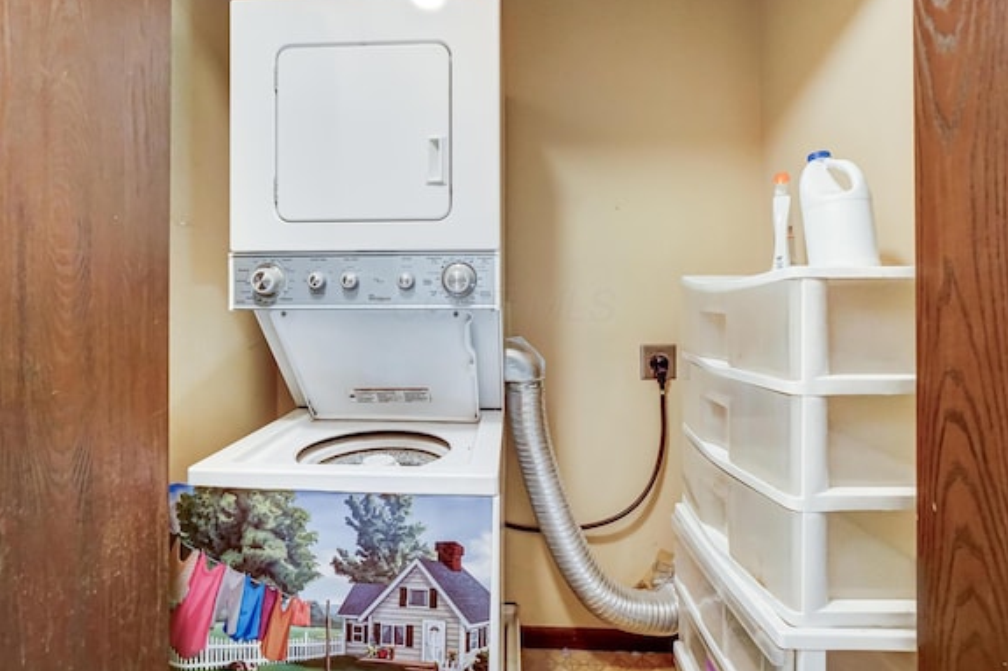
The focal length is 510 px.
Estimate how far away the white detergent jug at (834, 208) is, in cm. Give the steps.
Edge pixels: (826, 150), (842, 267)
Real size ~ 22.8 cm
Size in the image = sqrt((842 - 826)**2 + (267 - 150)**2) = 118 px
Distance = focal length * real size / size in the image = 510 * 22.8 / 118 = 98.5 cm
